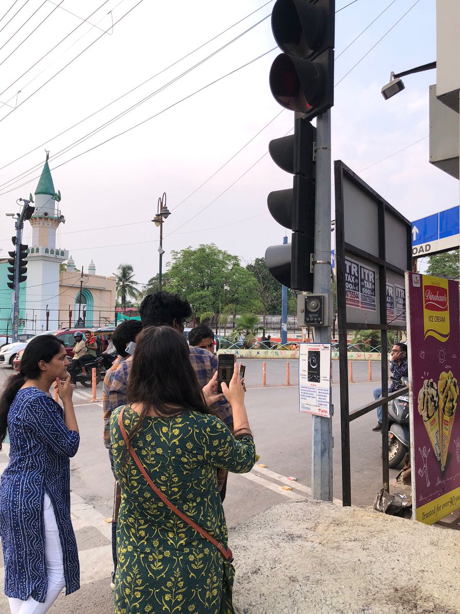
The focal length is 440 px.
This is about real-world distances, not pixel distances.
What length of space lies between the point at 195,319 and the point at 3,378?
1985 centimetres

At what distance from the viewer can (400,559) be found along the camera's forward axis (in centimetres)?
263

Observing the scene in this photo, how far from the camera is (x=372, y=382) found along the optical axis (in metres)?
16.7

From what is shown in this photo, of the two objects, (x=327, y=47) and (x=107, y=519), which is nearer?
(x=327, y=47)

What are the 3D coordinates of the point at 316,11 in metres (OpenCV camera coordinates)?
(0.68, -2.34, 3.51)

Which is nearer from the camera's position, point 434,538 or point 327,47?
point 434,538

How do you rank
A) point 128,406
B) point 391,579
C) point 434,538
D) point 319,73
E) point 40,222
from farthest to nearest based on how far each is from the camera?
point 40,222, point 319,73, point 434,538, point 391,579, point 128,406

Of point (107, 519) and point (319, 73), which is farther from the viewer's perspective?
point (107, 519)

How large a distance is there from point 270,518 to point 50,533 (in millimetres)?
1641

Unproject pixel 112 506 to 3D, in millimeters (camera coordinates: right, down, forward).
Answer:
(-1296, 2199, 4910)

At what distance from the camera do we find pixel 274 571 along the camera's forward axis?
2.57m

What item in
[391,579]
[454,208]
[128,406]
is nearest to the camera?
[128,406]

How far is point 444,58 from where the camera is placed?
2635 millimetres

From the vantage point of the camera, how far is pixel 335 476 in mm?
5938

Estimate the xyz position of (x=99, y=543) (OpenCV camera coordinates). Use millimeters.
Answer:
(-1159, 2102, 3961)

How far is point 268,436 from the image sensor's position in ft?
26.4

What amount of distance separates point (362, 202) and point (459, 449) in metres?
2.54

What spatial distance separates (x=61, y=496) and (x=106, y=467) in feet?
13.6

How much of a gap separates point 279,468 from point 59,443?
4.52m

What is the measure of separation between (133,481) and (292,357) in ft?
88.8

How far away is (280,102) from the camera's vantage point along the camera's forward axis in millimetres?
3662

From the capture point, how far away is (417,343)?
3705mm

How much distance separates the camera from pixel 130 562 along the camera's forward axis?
67.1 inches
